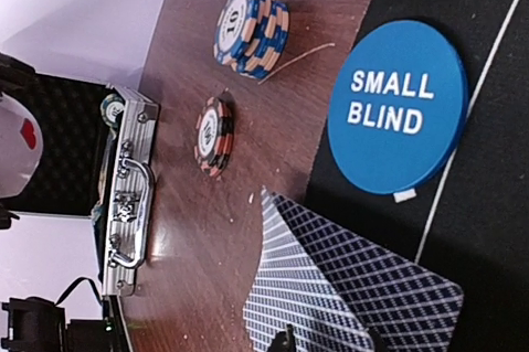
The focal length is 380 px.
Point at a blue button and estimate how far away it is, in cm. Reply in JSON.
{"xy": [398, 110], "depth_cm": 9.7}
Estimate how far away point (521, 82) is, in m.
0.074
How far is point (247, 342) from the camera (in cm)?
15.2
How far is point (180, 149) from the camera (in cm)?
25.8
